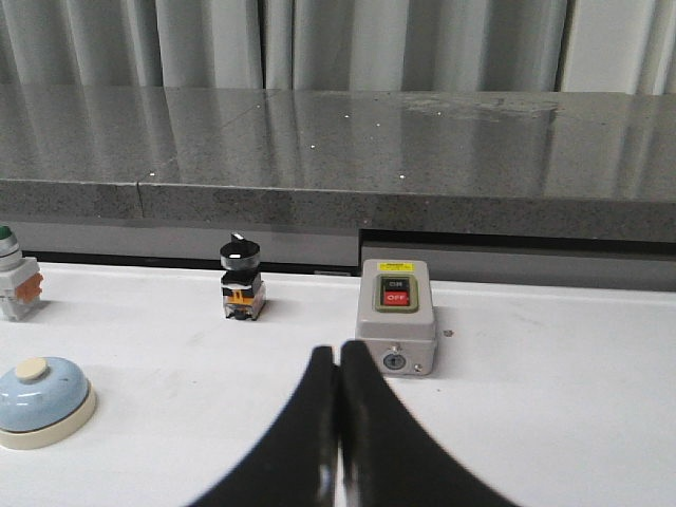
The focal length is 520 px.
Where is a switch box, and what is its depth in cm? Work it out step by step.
Location: (395, 317)
Endpoints: (358, 315), (435, 319)
Apparent span = sqrt((435 - 358)**2 + (319 - 315)**2) = 77 px
True span ~ 5.6 cm
Distance from the camera = focal length * true span / apparent span = 520 * 5.6 / 77 = 37.8 cm
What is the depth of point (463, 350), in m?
0.430
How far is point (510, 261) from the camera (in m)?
0.525
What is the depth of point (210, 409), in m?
0.370
